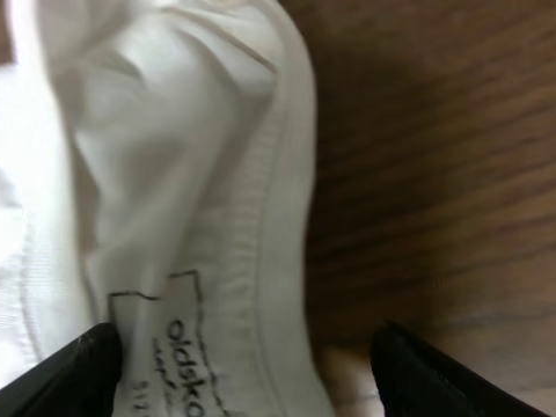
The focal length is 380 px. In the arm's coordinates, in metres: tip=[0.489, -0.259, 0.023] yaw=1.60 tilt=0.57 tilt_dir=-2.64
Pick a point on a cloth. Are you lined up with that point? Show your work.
Cloth: pixel (94, 169)
Where the gripper would land: (244, 341)
Error right in the picture ≈ -0.045 m
Error up in the picture ≈ 0.044 m
Picture right, in the arm's axes = (cos(yaw), sin(yaw)) = (cos(1.60), sin(1.60)) = (-0.029, 1.000)
Picture up, in the arm's axes = (-sin(yaw), cos(yaw)) = (-1.000, -0.029)
Move = error right × picture right + error up × picture up = -0.045 × (-0.029, 1.000) + 0.044 × (-1.000, -0.029) = (-0.043, -0.046) m
Target = tip + move = (0.489, -0.259) + (-0.043, -0.046) = (0.446, -0.305) m
Distance to move = √((-0.043)² + (-0.046)²) = 0.063 m
Lined up (within 0.02 m)? 0.063 ≥ 0.02, so no
